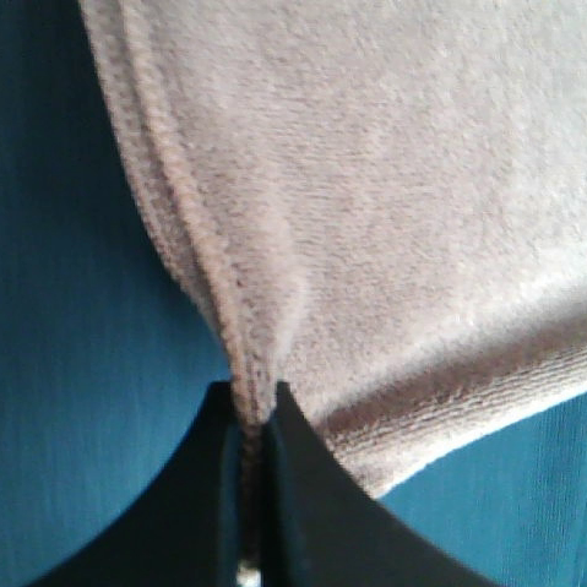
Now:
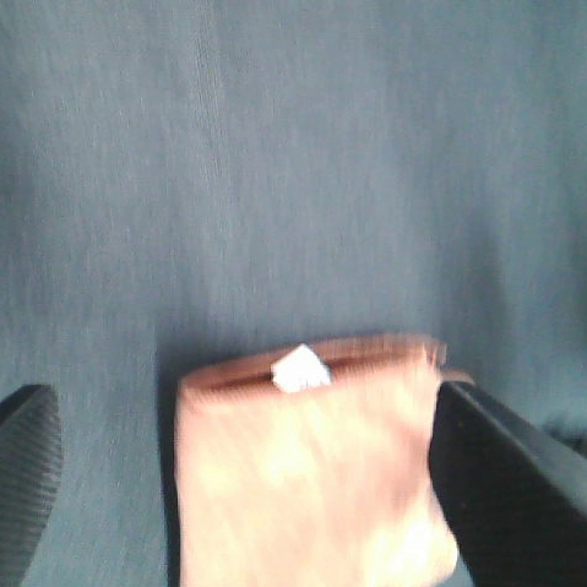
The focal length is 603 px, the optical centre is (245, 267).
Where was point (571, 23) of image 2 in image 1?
out of view
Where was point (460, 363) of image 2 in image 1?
out of view
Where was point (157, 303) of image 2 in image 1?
out of view
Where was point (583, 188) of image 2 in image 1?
out of view
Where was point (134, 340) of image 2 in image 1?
out of view
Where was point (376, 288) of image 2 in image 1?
out of view
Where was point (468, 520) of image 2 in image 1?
on the gripper
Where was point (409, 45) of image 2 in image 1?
out of view
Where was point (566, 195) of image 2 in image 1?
out of view
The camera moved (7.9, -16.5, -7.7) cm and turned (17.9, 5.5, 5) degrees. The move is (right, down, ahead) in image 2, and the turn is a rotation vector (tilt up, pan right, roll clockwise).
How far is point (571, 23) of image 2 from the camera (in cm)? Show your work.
In image 1: out of view, so can't triangulate
Depth by eye ≈ 43.9 cm
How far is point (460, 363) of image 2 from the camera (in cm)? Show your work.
In image 1: out of view, so can't triangulate
Depth by eye ≈ 36.5 cm
